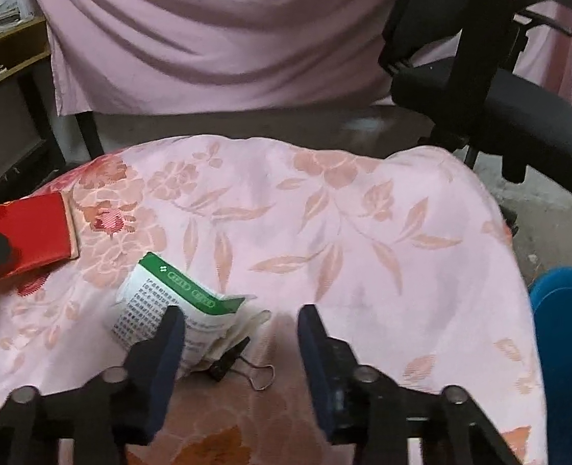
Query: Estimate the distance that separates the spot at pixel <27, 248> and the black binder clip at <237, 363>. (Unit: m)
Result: Close to 0.139 metres.
